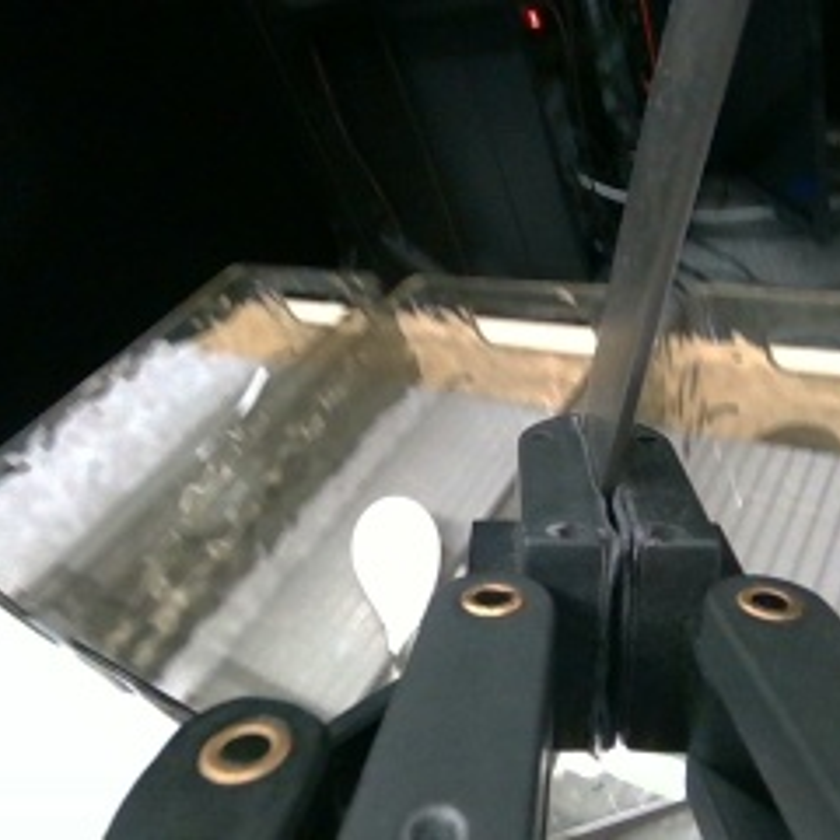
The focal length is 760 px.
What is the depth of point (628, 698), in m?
0.080
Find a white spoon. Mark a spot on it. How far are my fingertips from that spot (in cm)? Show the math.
Where the fingertips would meet: at (570, 465), depth ~ 11.2 cm
White spoon: at (393, 533), depth ~ 38.0 cm
Ahead = object depth - fingertip depth = 38.0 - 11.2 = 26.8 cm
Right of the fingertips ~ -6.7 cm
Down from the fingertips ~ 5.0 cm
Total distance = sqrt(ahead**2 + right**2 + down**2) = sqrt(26.8**2 + (-6.7)**2 + 5.0**2) = 28.1 cm
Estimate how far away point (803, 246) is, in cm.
161.8
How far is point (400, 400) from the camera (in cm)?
48.2
